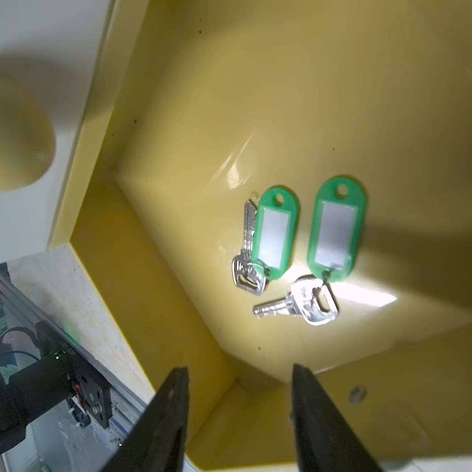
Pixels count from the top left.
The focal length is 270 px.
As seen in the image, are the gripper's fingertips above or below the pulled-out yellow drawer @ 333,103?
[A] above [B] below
[B]
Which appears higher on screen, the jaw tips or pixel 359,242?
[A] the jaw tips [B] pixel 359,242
[B]
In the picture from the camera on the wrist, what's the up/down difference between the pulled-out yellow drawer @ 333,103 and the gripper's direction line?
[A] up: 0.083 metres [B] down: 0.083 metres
[A]
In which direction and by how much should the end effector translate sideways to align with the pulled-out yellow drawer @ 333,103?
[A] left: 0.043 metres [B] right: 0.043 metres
[B]
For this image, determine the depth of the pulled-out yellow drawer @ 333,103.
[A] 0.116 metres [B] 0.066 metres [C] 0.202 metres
[A]
